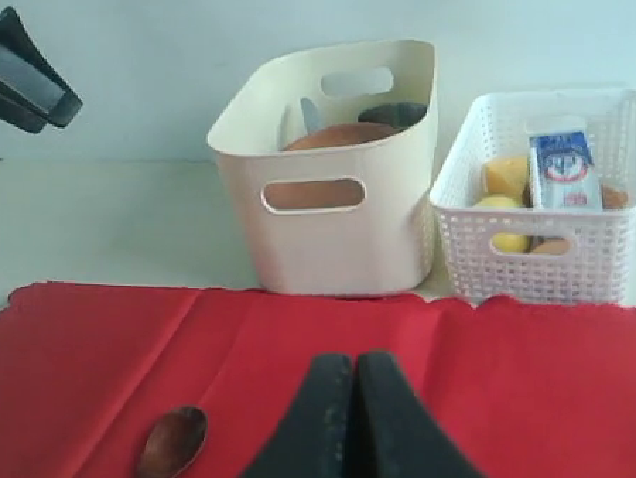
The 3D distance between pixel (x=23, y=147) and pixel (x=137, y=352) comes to 57.1 centimeters.
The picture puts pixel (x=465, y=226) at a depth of 50.6 centimeters.
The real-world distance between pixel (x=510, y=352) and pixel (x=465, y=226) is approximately 9.4 centimeters.
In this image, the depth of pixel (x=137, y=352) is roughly 56.6 centimeters.
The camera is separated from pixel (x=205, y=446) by 46.9 centimeters.
